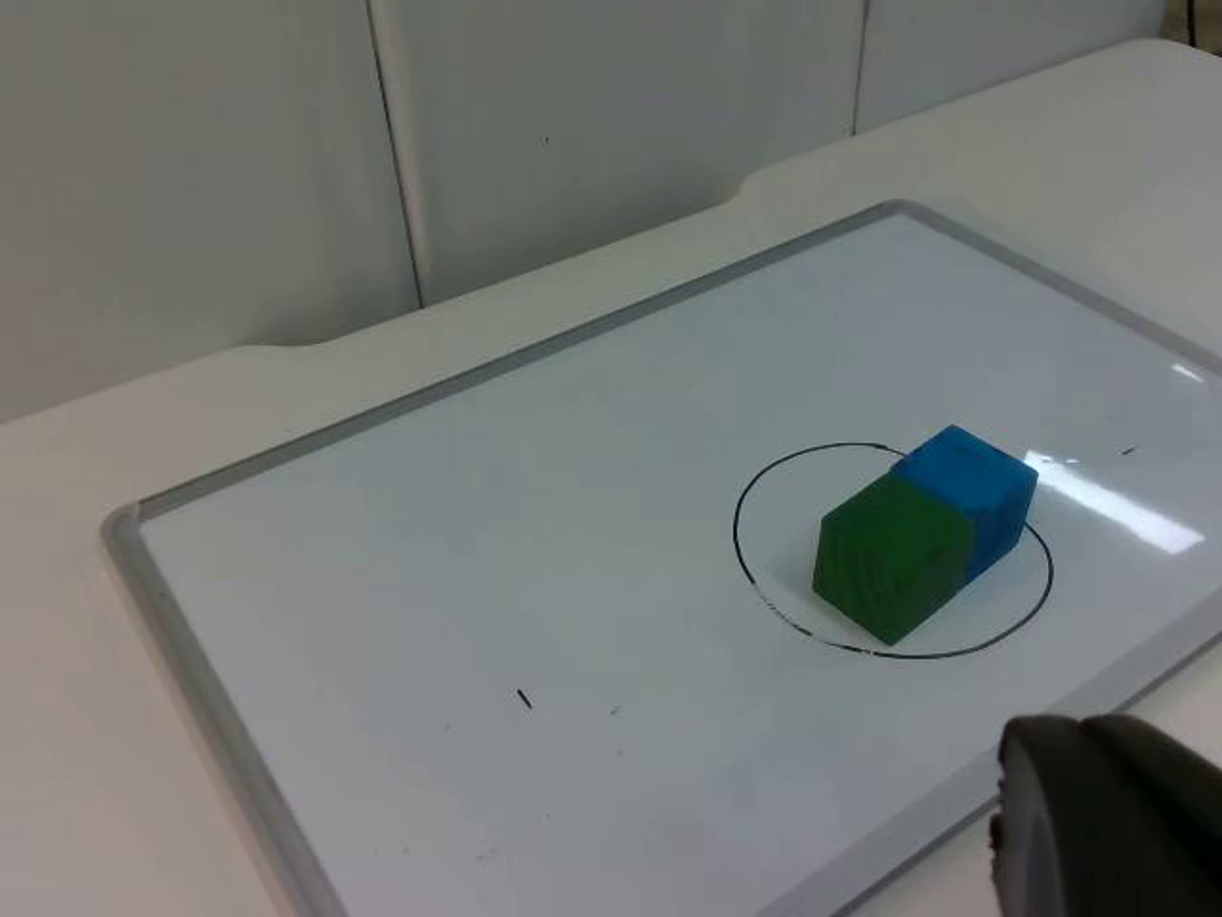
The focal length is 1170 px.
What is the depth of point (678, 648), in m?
0.528
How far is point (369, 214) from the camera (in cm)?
74.5
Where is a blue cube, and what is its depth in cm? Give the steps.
Pixel: (974, 486)
Edge pixels: (938, 434), (1014, 544)
Span in pixels = √((1014 − 938)² + (544 − 434)²) = 134 px
True span ≈ 6.3 cm
Depth = focal length × true span ÷ span in pixels = 1170 × 6.3 ÷ 134 = 55.0 cm
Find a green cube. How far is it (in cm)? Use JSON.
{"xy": [886, 558], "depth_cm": 50.1}
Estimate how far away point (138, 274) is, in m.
0.681
